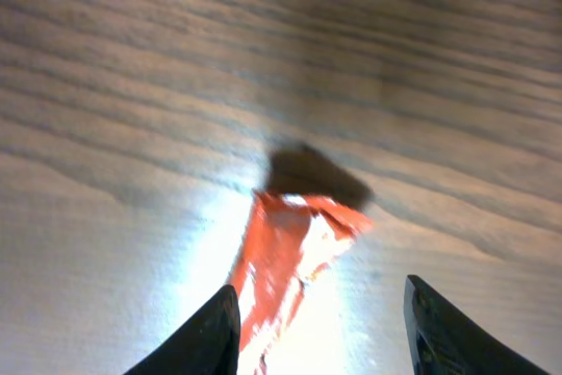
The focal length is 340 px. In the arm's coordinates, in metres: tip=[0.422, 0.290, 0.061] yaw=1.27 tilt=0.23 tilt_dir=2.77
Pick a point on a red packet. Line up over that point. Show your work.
Red packet: pixel (305, 228)
Where the gripper would land: (310, 238)
Offset right in the picture ≈ -0.002 m
Offset up in the picture ≈ 0.004 m
Picture right, in the arm's axes = (cos(yaw), sin(yaw)) = (cos(1.27), sin(1.27)) = (0.296, 0.955)
Picture up, in the arm's axes = (-sin(yaw), cos(yaw)) = (-0.955, 0.296)
Move = offset right × picture right + offset up × picture up = -0.002 × (0.296, 0.955) + 0.004 × (-0.955, 0.296) = (-0.004, -0.001) m
Goal = tip + move = (0.422, 0.290) + (-0.004, -0.001) = (0.418, 0.289) m
Length of the move = √((-0.004)² + (-0.001)²) = 0.004 m
Lined up already (within 0.02 m)? 0.004 < 0.02, so yes
